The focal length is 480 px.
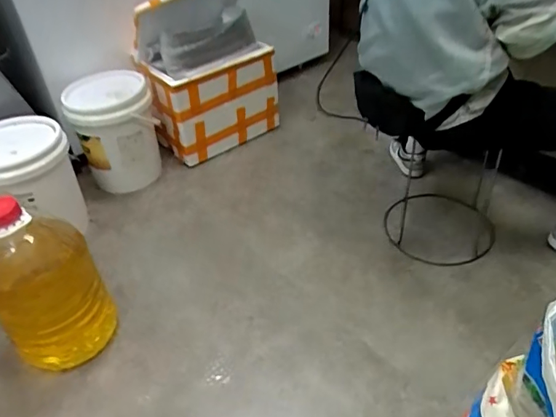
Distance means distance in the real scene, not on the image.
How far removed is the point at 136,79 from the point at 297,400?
1.264m

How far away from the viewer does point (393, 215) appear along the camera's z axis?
1.578 meters

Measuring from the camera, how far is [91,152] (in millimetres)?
1666

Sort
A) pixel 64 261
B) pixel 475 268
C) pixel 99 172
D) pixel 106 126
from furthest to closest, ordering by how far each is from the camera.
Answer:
pixel 99 172 > pixel 106 126 > pixel 475 268 > pixel 64 261

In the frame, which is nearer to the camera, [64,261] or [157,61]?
[64,261]

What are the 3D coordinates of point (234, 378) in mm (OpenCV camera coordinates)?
(-109, 422, 1181)

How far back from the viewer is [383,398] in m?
1.115

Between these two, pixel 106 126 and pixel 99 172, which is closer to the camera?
pixel 106 126

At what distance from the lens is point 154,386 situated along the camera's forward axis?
117.8 centimetres

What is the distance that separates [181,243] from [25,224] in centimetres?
52.5

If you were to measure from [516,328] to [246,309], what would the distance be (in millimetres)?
710

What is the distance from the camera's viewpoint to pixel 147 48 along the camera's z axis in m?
1.742

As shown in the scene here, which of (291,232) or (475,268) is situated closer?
(475,268)

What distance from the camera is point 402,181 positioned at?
5.399ft

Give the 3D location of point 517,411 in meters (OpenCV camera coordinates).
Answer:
(0.401, 0.339, 0.797)

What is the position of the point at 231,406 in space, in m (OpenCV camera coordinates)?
(-0.110, 0.471, 1.129)

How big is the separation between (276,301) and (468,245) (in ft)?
1.979

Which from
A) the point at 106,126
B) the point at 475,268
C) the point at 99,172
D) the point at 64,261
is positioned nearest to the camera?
the point at 64,261

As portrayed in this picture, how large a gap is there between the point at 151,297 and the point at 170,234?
236 millimetres

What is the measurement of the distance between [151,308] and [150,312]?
0.021 meters

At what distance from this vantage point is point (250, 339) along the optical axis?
1.271m

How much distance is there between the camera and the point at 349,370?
4.116ft

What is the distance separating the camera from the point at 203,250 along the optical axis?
1.474 meters
